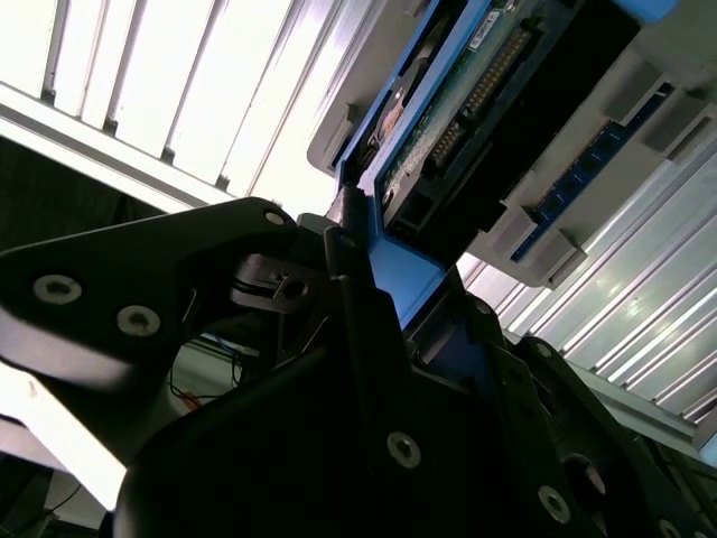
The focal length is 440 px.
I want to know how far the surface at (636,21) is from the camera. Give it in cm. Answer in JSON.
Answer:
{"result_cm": 9.2}
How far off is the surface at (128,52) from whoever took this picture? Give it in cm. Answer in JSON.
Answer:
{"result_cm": 26.8}
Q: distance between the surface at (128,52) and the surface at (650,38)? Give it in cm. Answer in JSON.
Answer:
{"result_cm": 31.1}
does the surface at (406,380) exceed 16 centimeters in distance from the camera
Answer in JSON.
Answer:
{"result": false}
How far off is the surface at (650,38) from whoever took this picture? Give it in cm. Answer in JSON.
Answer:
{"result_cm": 25.5}
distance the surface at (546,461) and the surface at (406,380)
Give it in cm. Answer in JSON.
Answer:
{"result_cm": 2.8}
